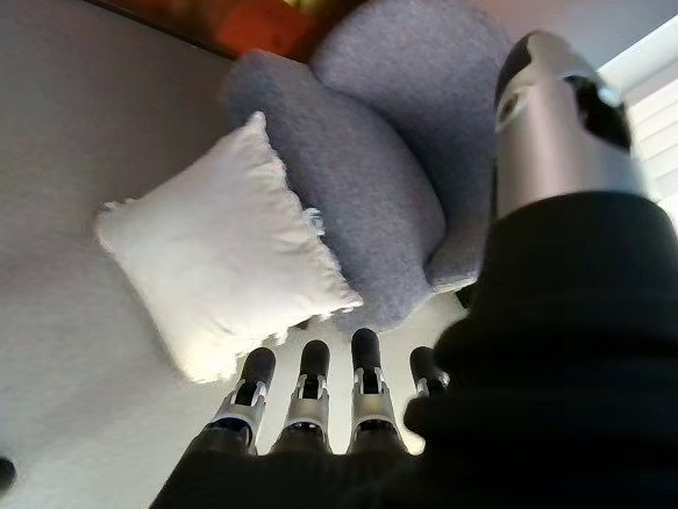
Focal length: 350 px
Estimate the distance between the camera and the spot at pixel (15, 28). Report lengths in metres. 0.756 metres
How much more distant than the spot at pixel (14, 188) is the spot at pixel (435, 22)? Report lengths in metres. 0.210 metres
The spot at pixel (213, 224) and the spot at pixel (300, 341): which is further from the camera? The spot at pixel (300, 341)
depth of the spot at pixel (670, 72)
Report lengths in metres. 1.201 metres
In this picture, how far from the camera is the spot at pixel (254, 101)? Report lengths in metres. 0.665 metres
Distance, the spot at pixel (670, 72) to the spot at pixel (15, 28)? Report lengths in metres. 1.864 metres
